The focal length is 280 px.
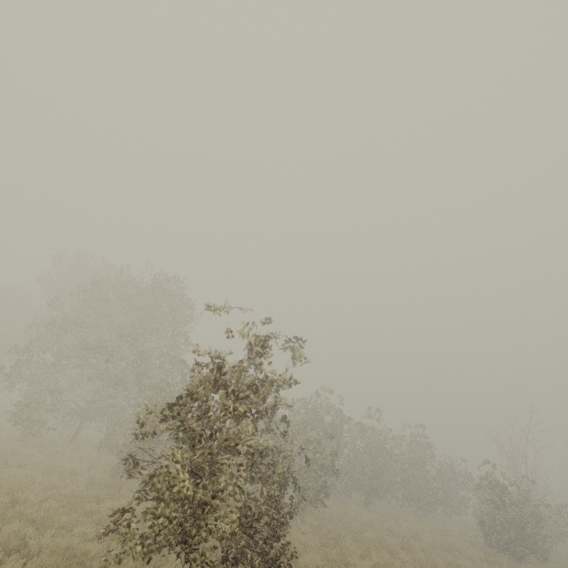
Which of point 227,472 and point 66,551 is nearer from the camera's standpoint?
point 227,472

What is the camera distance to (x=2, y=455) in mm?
11922

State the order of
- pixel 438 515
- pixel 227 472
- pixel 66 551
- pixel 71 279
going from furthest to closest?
1. pixel 71 279
2. pixel 438 515
3. pixel 66 551
4. pixel 227 472

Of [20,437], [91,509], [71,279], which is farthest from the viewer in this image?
[71,279]

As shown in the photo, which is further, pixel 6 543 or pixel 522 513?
pixel 522 513

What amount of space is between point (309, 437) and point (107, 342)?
1286 cm

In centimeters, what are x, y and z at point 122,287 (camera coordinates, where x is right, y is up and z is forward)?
(-1115, -21, 1955)

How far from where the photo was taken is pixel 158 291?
1995 centimetres

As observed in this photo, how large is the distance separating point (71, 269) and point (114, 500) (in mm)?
24257

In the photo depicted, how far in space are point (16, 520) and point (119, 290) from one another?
1392cm

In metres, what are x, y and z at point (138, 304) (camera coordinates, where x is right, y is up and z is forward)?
(-10.41, -1.49, 20.25)

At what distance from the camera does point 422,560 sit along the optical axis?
1133 cm

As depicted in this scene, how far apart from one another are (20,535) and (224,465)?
261 inches

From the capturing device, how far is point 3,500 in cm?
811

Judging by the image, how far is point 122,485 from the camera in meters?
12.2

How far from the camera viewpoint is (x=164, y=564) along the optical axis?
682 cm

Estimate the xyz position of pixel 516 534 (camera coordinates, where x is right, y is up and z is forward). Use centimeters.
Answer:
(1342, -1444, 1636)

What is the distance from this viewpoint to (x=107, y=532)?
5.88m

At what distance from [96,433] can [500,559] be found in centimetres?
2905

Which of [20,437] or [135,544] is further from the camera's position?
[20,437]

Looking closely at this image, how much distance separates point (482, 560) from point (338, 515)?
23.4 ft

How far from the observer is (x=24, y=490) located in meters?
8.59

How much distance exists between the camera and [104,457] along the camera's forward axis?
16906 millimetres
